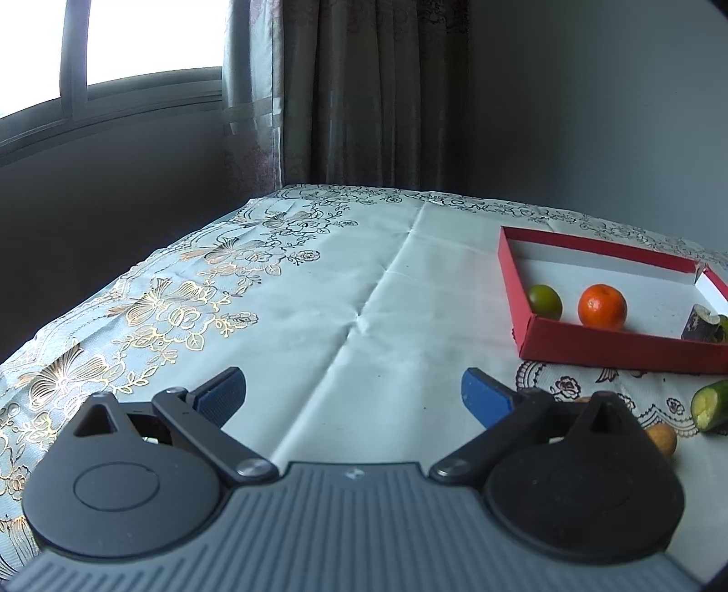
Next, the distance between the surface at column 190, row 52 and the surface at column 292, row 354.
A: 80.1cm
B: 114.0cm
A: 80.1cm
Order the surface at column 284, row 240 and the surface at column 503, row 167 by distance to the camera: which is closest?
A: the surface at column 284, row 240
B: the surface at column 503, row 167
A: the surface at column 284, row 240
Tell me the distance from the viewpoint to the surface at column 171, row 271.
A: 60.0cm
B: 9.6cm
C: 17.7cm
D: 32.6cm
D: 32.6cm
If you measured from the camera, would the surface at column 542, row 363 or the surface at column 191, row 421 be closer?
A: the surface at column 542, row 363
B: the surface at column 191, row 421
B: the surface at column 191, row 421
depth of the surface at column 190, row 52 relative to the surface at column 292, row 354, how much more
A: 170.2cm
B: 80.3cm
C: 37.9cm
C: 37.9cm
